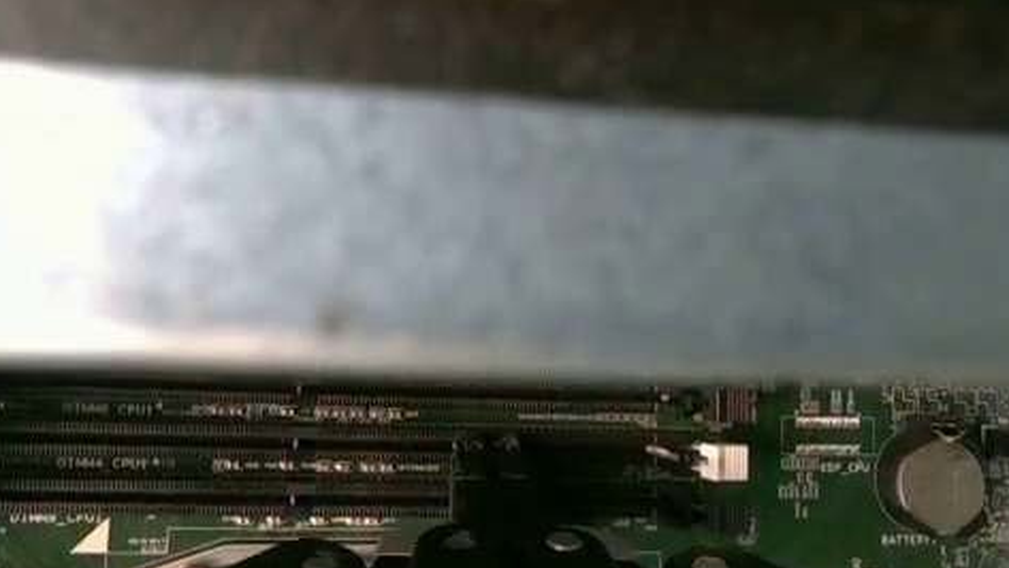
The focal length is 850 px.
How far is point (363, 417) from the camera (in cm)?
16.5
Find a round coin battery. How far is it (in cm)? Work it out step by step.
Position in the image: (941, 481)
Opposite edges: (908, 452), (976, 520)
Size in the image = √((976 − 908)² + (520 − 452)²) = 96 px
Actual size ≈ 2.1 cm
Distance = focal length × actual size ÷ size in the image = 850 × 2.1 ÷ 96 = 18.6 cm
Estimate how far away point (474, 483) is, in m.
0.144
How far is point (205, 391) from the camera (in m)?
0.159
